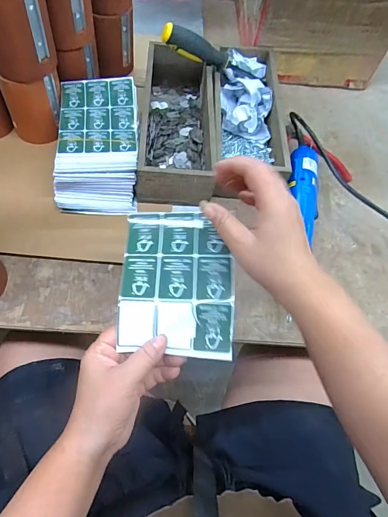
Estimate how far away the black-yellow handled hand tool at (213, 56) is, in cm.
52.9
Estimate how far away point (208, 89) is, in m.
0.491
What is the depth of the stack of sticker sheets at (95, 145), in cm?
48.1
